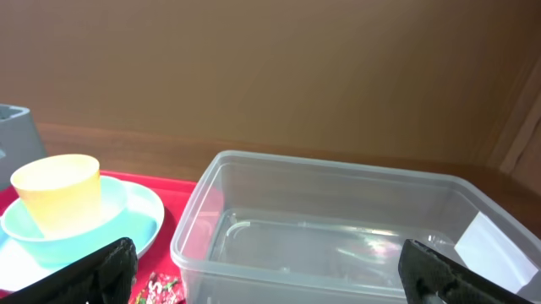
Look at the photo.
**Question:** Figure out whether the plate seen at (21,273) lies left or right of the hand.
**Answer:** Left

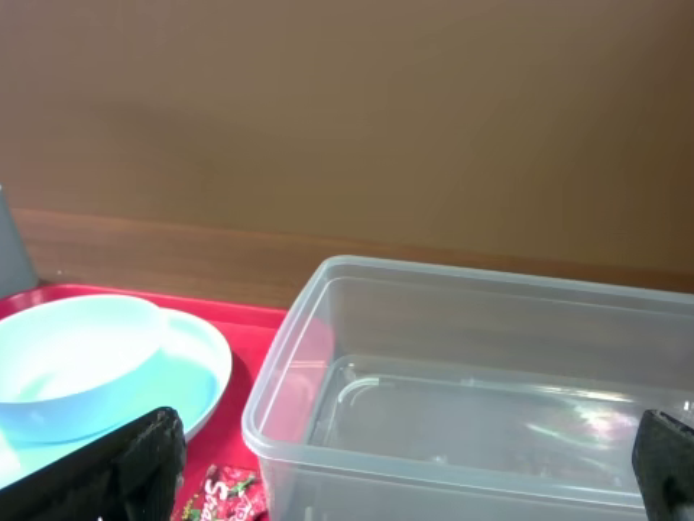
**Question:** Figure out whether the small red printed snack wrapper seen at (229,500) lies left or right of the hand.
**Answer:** Left

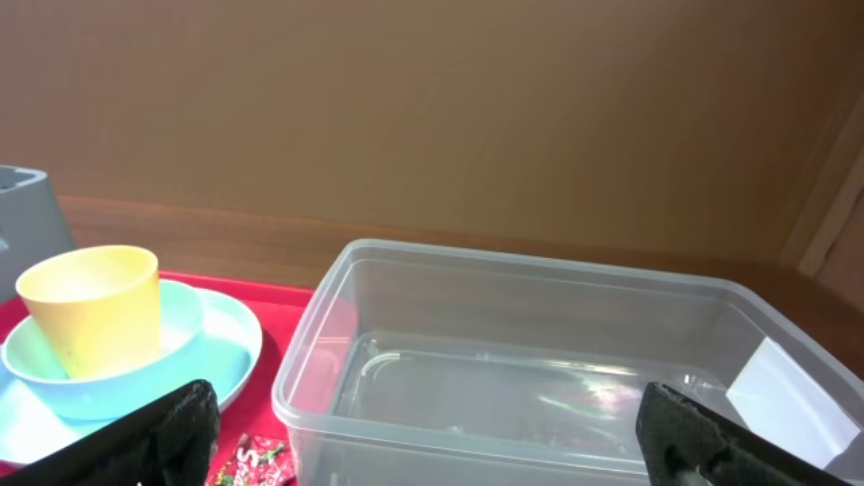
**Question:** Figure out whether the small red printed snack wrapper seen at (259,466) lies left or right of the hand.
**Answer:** Left

